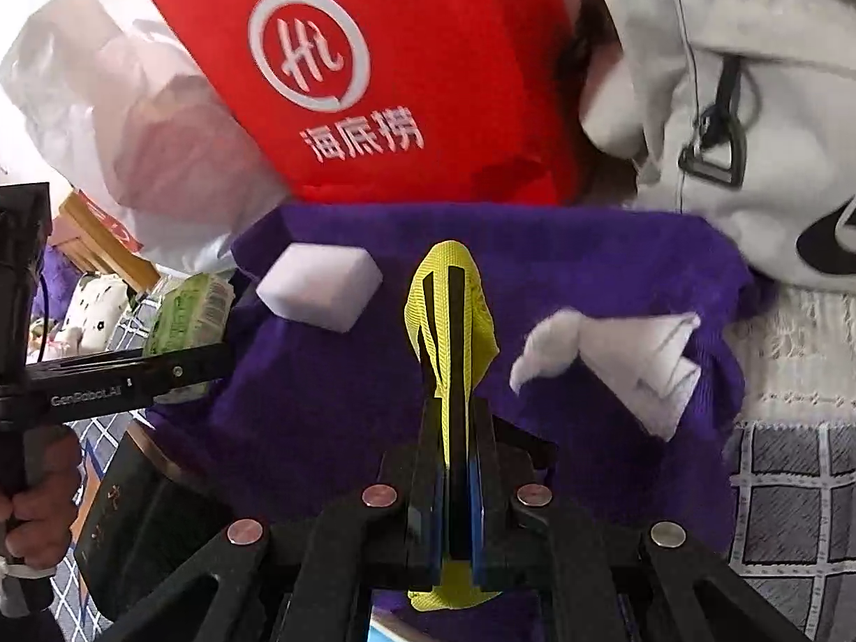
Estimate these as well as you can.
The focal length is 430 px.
To centre the white cloth seen at (x=635, y=356) by extending the frame, which side should I extend, left or right? Answer in JSON.
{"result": "right"}
To slide the white cloth seen at (x=635, y=356) toward the centre of the photo, which side of it should you push on, left or right? Answer in JSON.
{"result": "right"}
